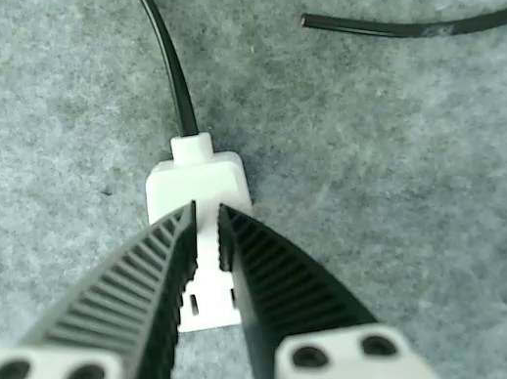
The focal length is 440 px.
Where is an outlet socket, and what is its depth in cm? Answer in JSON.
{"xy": [200, 180], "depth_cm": 11.9}
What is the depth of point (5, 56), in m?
0.120
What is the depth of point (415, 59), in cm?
11.8
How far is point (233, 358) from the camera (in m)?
0.143
